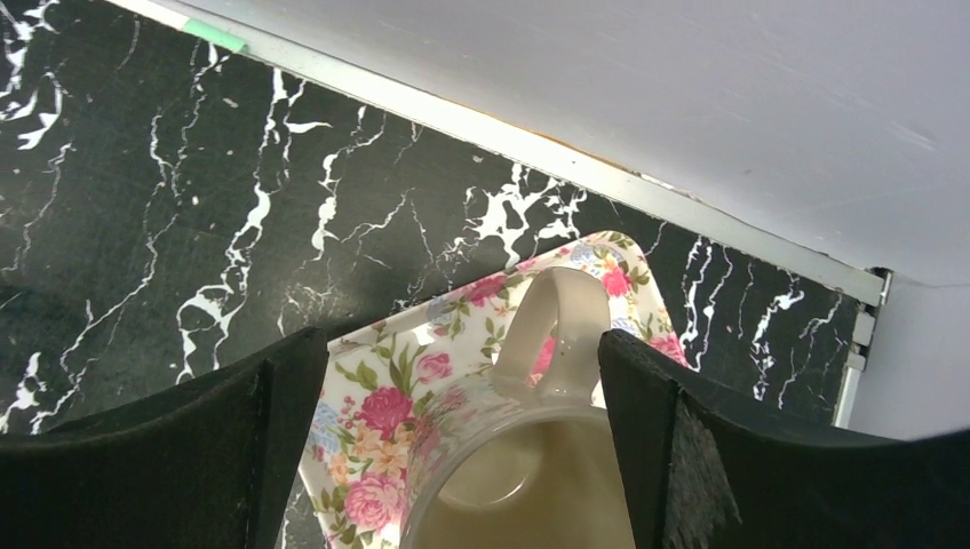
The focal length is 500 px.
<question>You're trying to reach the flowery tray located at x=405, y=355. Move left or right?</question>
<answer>Left.</answer>
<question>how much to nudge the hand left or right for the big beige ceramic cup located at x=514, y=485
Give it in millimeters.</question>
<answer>23 millimeters to the right.</answer>
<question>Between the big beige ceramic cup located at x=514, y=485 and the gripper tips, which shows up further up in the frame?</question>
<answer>The gripper tips.</answer>
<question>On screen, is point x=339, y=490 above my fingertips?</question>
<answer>No.</answer>
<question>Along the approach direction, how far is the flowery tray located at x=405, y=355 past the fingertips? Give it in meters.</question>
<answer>0.058 meters.</answer>
